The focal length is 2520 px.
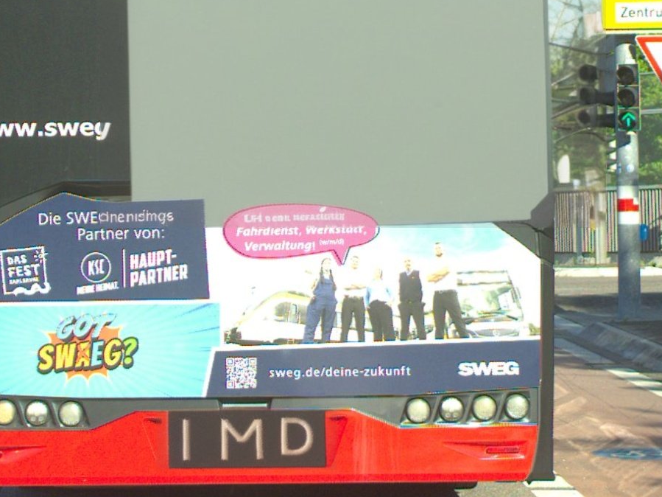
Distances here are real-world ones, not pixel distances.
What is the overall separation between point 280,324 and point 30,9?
159 centimetres

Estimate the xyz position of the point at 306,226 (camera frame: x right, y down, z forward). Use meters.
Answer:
(-0.10, -0.09, 10.45)

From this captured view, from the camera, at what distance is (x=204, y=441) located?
33.3 ft

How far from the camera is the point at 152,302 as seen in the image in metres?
10.1

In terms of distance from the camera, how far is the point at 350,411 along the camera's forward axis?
33.0 ft

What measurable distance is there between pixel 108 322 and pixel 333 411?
965 millimetres

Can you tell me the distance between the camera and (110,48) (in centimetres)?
1001

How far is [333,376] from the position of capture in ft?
33.1

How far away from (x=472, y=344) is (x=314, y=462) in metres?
0.79

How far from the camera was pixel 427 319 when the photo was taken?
33.3 feet

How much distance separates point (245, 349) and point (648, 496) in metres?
3.93

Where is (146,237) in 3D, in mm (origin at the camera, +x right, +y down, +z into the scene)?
(-738, -43, 10072)

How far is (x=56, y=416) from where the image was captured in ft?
33.1

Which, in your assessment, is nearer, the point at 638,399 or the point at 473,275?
the point at 473,275

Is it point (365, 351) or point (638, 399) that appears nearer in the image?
point (365, 351)

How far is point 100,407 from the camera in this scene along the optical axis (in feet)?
33.0

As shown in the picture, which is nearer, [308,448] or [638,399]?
[308,448]

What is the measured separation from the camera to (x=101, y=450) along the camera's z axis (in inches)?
398

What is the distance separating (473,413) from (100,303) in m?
1.56

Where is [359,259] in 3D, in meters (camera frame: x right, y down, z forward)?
(0.12, 0.05, 10.10)

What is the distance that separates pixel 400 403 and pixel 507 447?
47cm
